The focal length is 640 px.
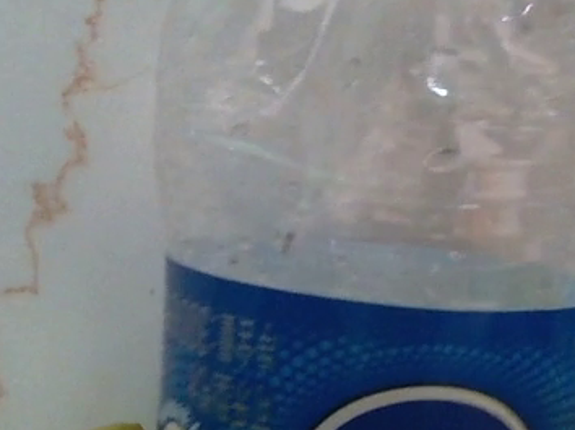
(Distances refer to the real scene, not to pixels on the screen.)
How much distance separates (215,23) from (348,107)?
0.029 metres

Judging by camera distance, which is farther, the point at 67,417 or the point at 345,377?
the point at 67,417

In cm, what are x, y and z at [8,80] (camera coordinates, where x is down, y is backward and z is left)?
(-2.4, -11.8, 4.8)

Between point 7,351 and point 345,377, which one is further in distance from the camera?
point 7,351

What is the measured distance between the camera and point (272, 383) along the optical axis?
0.230 feet

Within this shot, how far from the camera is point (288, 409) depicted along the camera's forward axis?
0.228 feet

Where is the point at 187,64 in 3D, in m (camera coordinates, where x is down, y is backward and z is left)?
(-0.027, -0.117, 0.018)

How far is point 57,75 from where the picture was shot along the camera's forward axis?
0.118 metres

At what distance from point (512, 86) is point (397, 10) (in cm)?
2.6

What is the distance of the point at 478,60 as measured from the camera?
0.115m

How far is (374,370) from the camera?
6.7 centimetres

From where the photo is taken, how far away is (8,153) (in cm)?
11.7

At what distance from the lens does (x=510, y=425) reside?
0.069 metres

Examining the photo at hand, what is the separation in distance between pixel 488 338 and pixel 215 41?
0.248 feet

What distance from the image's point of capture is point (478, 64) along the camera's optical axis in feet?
0.377

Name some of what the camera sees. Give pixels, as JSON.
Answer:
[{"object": "clear Pepsi bottle", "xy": [406, 154]}]

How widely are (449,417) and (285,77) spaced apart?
6.9cm
